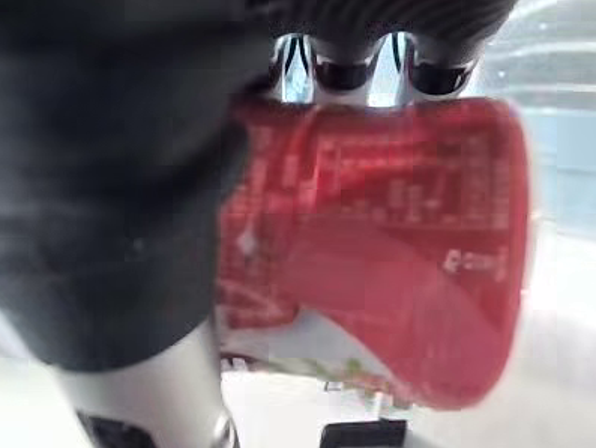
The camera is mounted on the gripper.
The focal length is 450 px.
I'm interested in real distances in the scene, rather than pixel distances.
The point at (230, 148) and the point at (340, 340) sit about 4.5 centimetres from each other.
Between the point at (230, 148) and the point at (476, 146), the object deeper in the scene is the point at (476, 146).
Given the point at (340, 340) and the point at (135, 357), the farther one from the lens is the point at (340, 340).
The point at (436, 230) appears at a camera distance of 8.4 centimetres.
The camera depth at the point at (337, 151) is 8.9 centimetres.
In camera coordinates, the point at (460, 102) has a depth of 9.1 centimetres.
